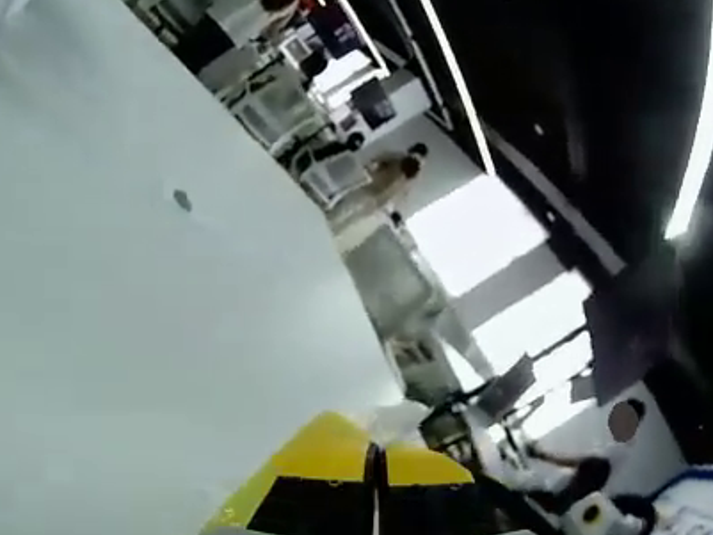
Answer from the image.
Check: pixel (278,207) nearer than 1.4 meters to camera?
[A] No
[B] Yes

B

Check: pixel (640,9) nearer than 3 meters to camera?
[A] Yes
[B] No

A

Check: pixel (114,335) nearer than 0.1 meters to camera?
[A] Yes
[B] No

B

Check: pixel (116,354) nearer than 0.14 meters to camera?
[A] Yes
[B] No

B

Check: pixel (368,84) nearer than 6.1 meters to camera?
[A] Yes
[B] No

A

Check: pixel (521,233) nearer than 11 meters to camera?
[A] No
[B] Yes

B

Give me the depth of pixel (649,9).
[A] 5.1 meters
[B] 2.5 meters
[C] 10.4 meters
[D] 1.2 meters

D

